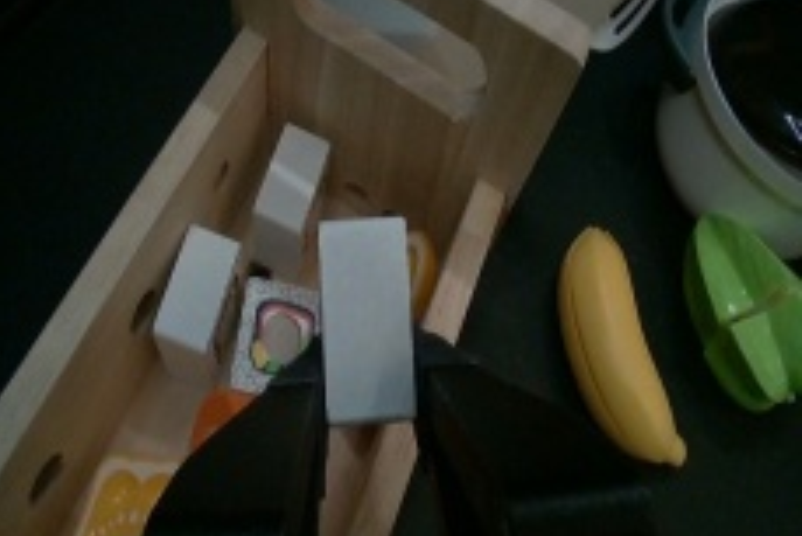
the banana est. width = 3.2 centimetres
